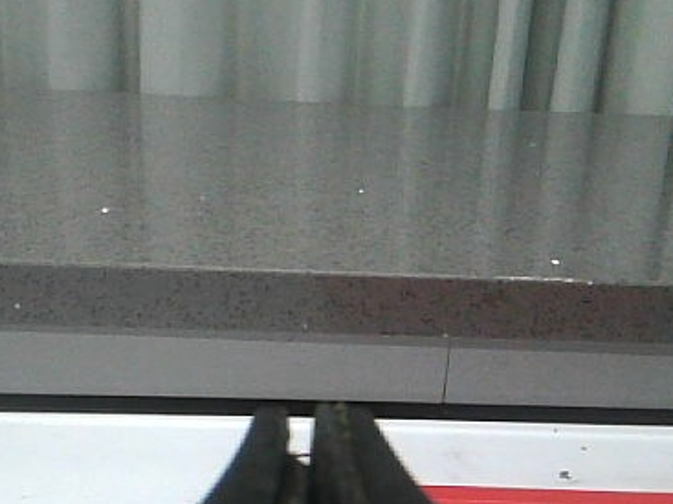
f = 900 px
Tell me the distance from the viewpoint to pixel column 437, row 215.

63.8 centimeters

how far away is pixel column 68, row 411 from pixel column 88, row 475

7.6 centimeters

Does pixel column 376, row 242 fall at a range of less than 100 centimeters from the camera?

Yes

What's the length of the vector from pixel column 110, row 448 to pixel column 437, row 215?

27.6 centimeters

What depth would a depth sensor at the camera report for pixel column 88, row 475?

47.6 centimeters

